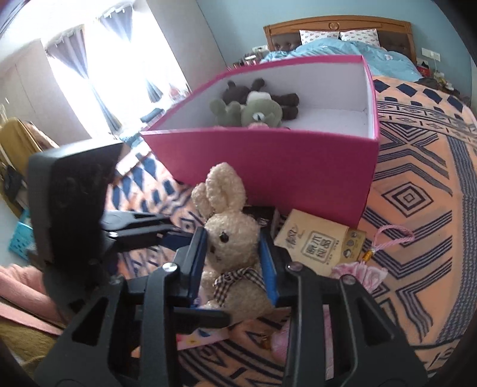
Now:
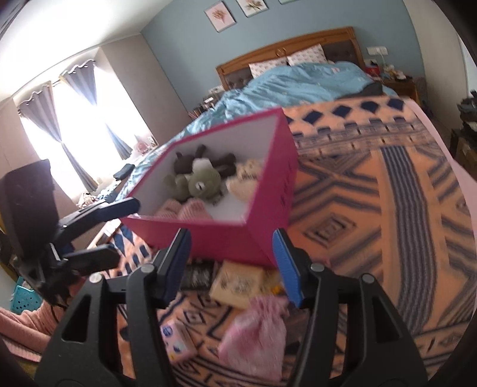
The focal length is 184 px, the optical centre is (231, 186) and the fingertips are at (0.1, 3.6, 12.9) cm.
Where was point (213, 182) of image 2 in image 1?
[274, 116]
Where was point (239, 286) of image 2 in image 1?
[313, 245]
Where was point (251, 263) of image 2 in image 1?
[330, 217]
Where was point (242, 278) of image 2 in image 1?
[319, 235]
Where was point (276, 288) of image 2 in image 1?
[368, 254]
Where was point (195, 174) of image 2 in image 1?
[252, 104]
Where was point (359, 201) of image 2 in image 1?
[433, 177]
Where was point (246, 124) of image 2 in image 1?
[321, 65]
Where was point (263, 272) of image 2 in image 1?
[347, 232]
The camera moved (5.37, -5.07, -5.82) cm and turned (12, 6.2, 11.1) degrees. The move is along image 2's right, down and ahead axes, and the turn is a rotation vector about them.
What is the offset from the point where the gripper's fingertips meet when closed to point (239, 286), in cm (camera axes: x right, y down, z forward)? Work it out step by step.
Same point in image 1: (313, 245)
Lens distortion: too large to triangulate
Estimated depth ≈ 18.4 cm
Right of the camera ≈ 0.9 cm
Down from the camera ≈ 11.2 cm
From the fingertips = (right, down, depth) - fingertips = (0.9, 11.2, 18.4) - (0.1, 3.6, 12.9) = (0.8, 7.6, 5.5) cm
Between the fingers? no
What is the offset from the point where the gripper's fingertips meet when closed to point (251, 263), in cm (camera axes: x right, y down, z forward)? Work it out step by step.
Same point in image 1: (330, 217)
Lens distortion: too large to triangulate
Estimated depth ≈ 20.4 cm
Right of the camera ≈ 2.4 cm
Down from the camera ≈ 9.2 cm
From the fingertips = (right, down, depth) - fingertips = (2.4, 9.2, 20.4) - (0.1, 3.6, 12.9) = (2.3, 5.6, 7.5) cm
Between the fingers? no
